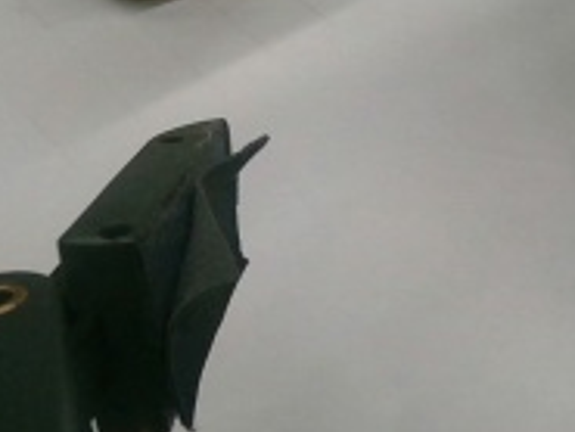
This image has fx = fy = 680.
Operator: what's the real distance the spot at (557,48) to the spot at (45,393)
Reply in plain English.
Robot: Somewhere around 27.3 centimetres.
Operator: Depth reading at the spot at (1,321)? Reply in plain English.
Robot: Somewhere near 7.4 centimetres.
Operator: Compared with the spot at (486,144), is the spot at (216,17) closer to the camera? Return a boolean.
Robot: false
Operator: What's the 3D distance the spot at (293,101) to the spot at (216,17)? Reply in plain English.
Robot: Best guess: 5.9 centimetres.
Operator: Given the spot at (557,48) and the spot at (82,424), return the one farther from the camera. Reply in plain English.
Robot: The spot at (557,48) is further away.
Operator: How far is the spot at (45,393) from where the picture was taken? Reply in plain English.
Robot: I'd say 6.4 centimetres.
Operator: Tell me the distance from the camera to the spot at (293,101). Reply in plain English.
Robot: The spot at (293,101) sits about 26.6 centimetres away.
